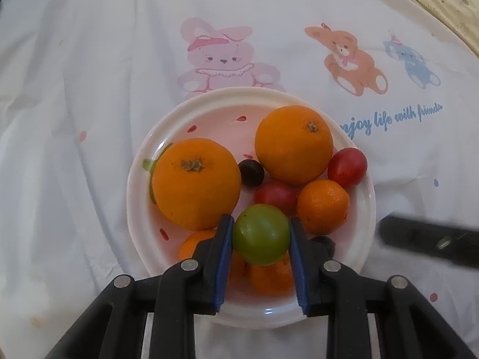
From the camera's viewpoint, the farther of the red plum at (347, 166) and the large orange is the red plum.
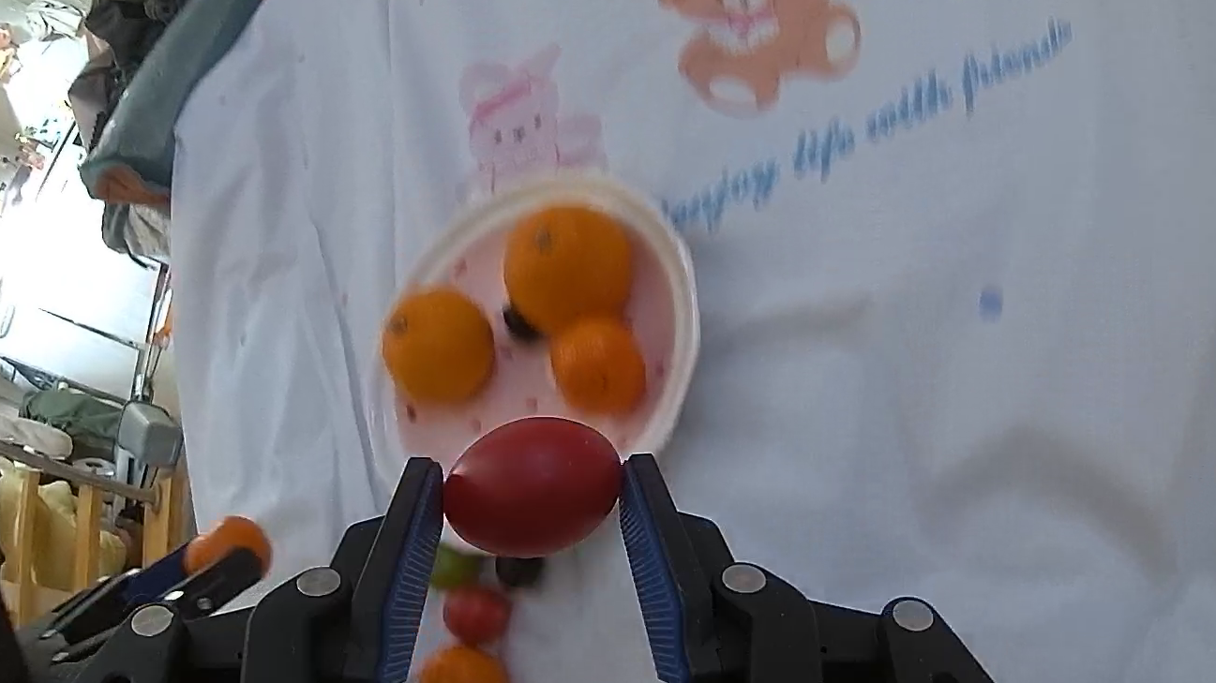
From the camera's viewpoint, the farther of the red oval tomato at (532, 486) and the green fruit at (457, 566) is the green fruit.
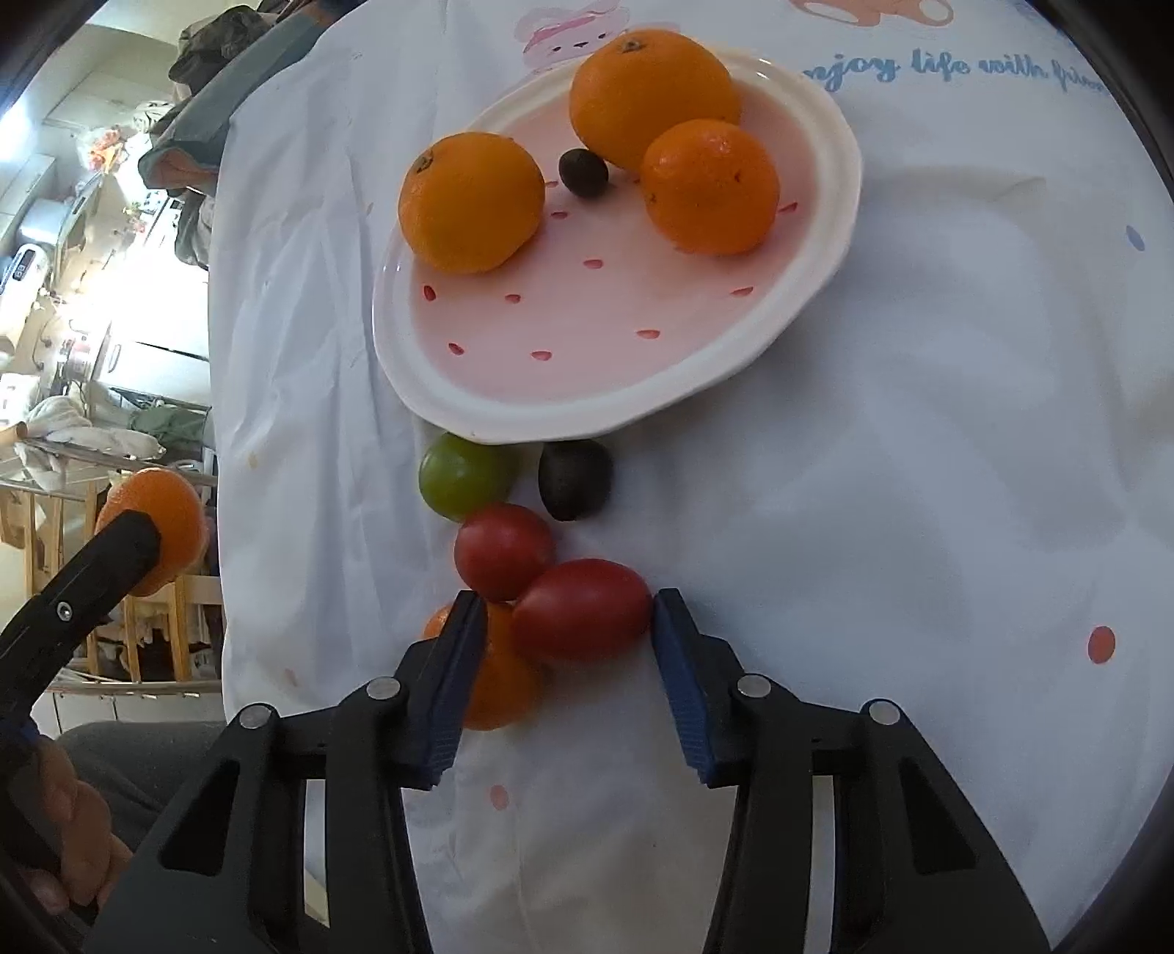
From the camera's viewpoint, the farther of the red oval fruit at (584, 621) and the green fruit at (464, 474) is the green fruit.
